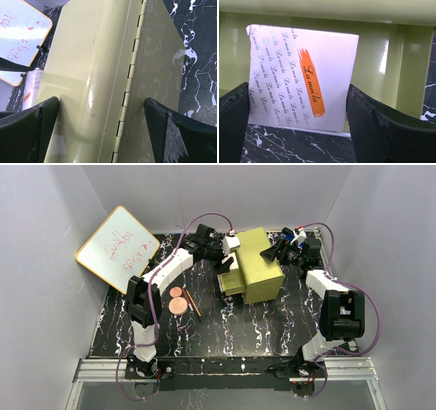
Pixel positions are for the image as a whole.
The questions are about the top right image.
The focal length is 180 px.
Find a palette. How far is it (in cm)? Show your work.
Pixel: (303, 75)
Edge pixels: (250, 74), (349, 83)
Span in the image = √((349 - 250)² + (83 - 74)²) = 99 px
Physical span ≈ 7.3 cm
Depth = focal length × physical span / span in the image = 180 × 7.3 / 99 = 13.3 cm
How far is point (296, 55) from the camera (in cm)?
12.6
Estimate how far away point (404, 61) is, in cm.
20.2
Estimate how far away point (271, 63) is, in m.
0.127
